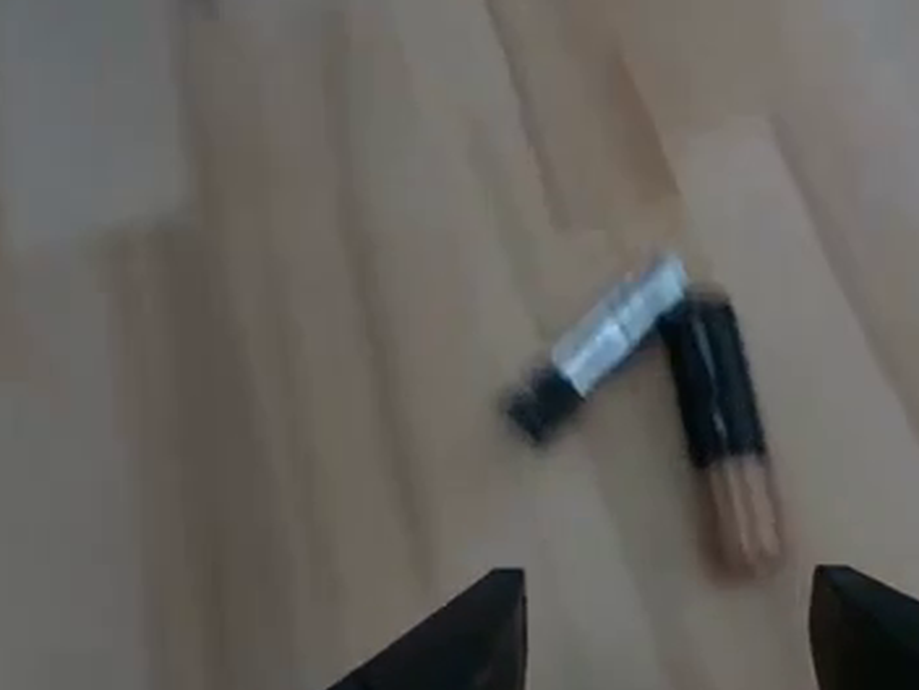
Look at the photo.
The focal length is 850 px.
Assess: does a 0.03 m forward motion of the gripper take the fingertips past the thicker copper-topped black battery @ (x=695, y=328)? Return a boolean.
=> False
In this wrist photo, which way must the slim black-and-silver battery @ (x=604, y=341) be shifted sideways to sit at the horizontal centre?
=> Left
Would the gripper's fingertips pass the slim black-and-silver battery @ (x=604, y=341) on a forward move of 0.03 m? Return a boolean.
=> False
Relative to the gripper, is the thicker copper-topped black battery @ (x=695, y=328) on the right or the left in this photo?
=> Right
